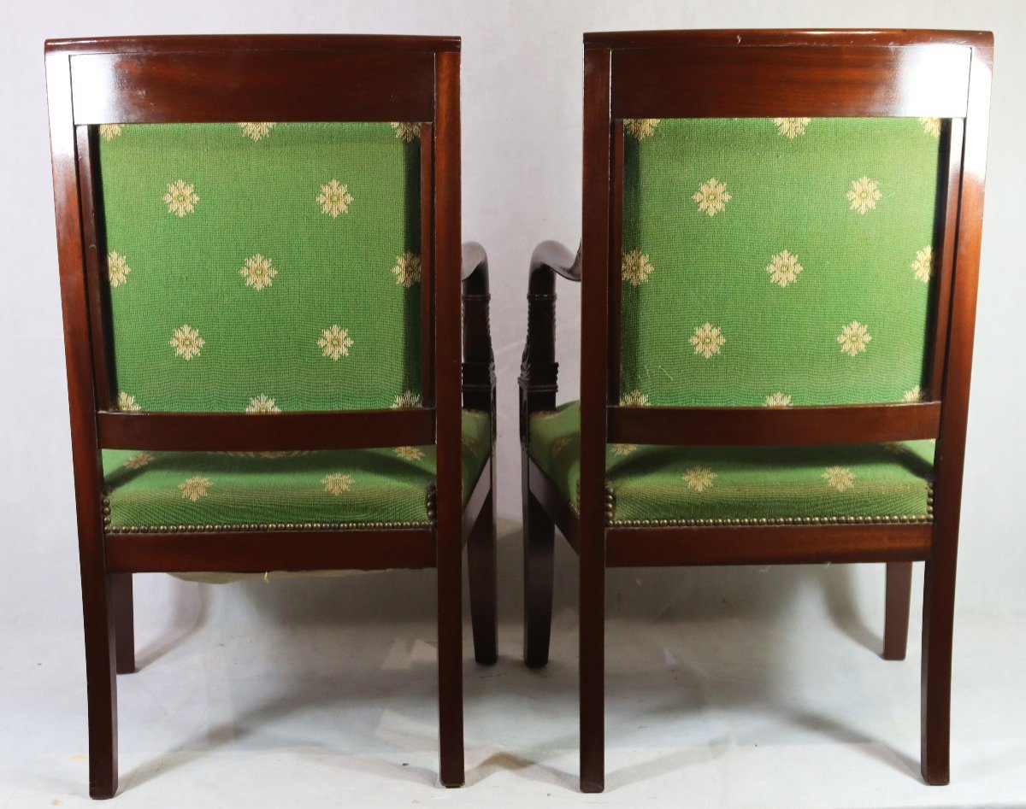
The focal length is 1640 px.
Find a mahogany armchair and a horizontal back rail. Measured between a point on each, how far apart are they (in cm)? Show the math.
Mahogany armchair: pixel (272, 328), depth ~ 199.5 cm
Horizontal back rail: pixel (250, 87), depth ~ 192.7 cm
Offset in the image plane ~ 28.1 cm
Depth offset = 199.5 - 192.7 = 6.8 cm
Total distance = sqrt(offset in the image plane**2 + depth offset**2) = sqrt(28.1**2 + 6.8**2) = 28.9 cm
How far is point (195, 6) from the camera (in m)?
2.62
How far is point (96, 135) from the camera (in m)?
1.95
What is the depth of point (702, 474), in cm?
206.0
